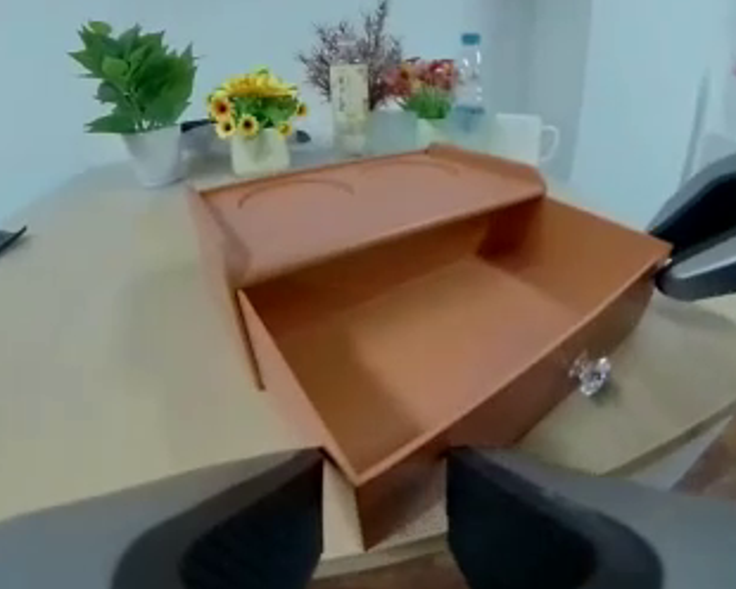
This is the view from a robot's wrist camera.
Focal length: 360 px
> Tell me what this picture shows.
A brown-orange box with its drawer pulled open sits on a light wooden table, with dark gripper jaws nearby and potted plants, a bottle and a mug behind it.
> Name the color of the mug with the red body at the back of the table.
The mug is white, not red.
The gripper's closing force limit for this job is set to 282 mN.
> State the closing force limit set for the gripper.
The gripper's closing force limit is 282 mN.
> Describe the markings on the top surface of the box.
The top has curved, circular outlines marked on it.
> Find the distance between the point at (449,167) and the orange box located at (435,309). Measure in m.
0.14
